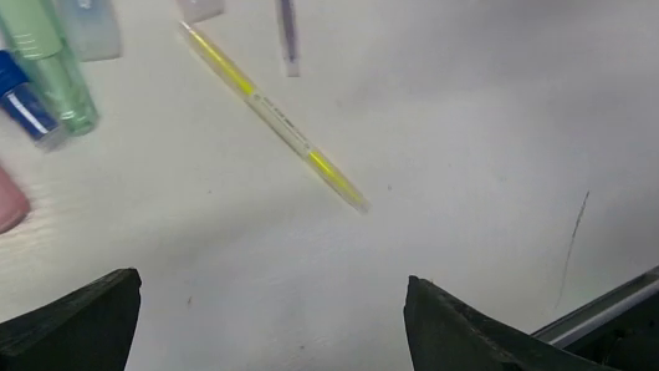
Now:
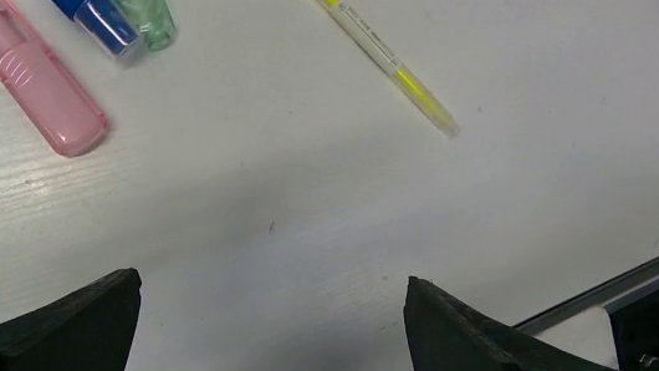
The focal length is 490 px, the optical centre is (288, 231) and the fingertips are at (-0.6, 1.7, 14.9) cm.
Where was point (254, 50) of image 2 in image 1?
[174, 135]
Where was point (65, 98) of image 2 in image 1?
out of view
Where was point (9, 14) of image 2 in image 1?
out of view
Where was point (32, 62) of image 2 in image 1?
out of view
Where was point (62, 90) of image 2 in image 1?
out of view
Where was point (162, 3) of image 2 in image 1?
[85, 92]
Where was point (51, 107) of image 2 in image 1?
out of view
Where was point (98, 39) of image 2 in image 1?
[20, 126]
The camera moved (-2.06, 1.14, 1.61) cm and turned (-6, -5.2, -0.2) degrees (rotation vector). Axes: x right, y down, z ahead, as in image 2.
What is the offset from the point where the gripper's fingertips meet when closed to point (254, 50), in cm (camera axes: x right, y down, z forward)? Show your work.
Match in image 1: (174, 135)
Lens distortion: small
Without the rotation = (174, 135) rotated by (6, 5.2, 0.2) degrees = (218, 82)
Parallax in x = 218 - 254 = -36 px
Pixels from centre = 218 - 288 = -70 px
Depth = (focal length * move right - pixels from centre * move ahead) / parallax = (490 * (-2.06) - (-70) * 1.61) / (-36) = (-1009.4 - (-112.7)) / (-36) = -896.7 / (-36) = 24.9 cm
Right of the camera = (x - centre x) * depth / focal length = (254 - 288) * 24.9 / 490 = -1.7 cm
Down from the camera = (y - centre y) * depth / focal length = (50 - 231) * 24.9 / 490 = -9.2 cm
From the fingertips = (right, down, depth) - fingertips = (-1.7, -9.2, 24.9) - (-0.6, 1.7, 14.9) = (-1.1, -10.9, 10.0) cm
Would closing now pinch that exact spot? no
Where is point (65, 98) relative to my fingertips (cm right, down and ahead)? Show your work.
Match in image 1: out of view, so can't triangulate
Estimated depth ~ 21.0 cm
Right of the camera = (x - centre x) * depth / focal length = (65 - 288) * 21.0 / 490 = -9.6 cm
Down from the camera = (y - centre y) * depth / focal length = (98 - 231) * 21.0 / 490 = -5.7 cm
From the fingertips = (right, down, depth) - fingertips = (-9.6, -5.7, 21.0) - (-0.6, 1.7, 14.9) = (-9.0, -7.4, 6.1) cm
Would closing now pinch that exact spot? no
